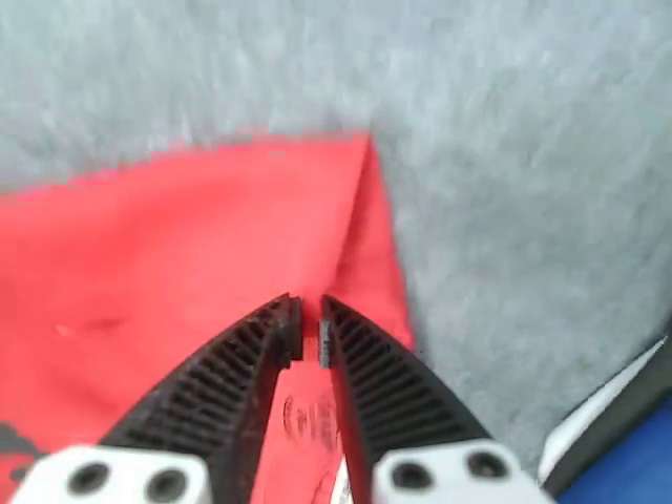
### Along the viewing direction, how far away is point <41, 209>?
15.0 cm

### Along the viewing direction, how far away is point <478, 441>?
8.1 cm

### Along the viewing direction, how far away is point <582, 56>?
13.3 cm

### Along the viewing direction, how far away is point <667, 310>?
16.6 cm

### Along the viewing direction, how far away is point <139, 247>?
15.3 cm

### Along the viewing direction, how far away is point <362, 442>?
8.5 cm

